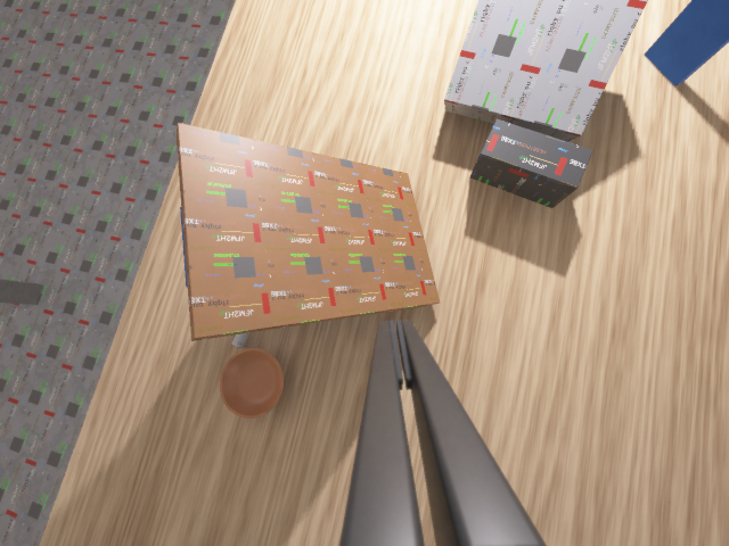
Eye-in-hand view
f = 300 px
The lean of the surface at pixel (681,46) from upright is 0°.
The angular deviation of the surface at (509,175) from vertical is 0°.
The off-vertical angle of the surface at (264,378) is 90°.
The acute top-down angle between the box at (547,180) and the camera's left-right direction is 26°.
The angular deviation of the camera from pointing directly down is 13°.
